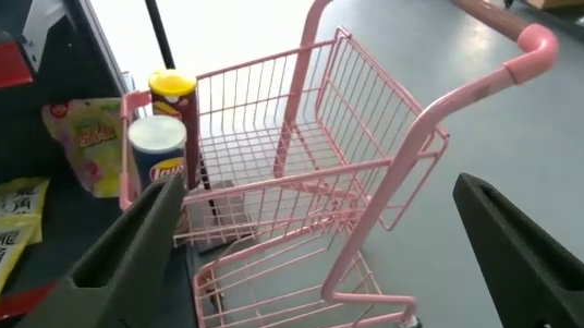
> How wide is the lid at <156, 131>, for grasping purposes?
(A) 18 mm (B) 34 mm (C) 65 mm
C
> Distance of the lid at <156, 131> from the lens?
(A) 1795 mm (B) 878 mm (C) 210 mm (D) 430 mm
D
